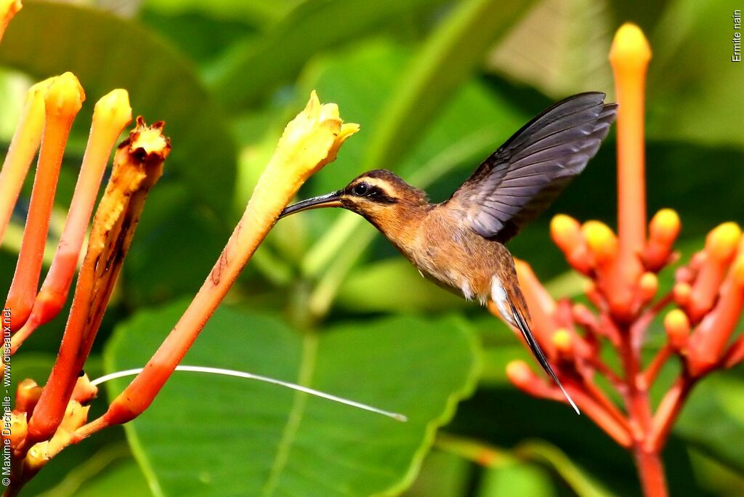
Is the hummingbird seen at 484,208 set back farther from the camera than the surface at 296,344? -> no
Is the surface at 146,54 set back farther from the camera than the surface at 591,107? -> yes
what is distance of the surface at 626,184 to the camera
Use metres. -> 0.412m
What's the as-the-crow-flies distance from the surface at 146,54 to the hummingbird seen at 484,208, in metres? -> 0.117m
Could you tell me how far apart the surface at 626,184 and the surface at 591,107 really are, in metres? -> 0.038m
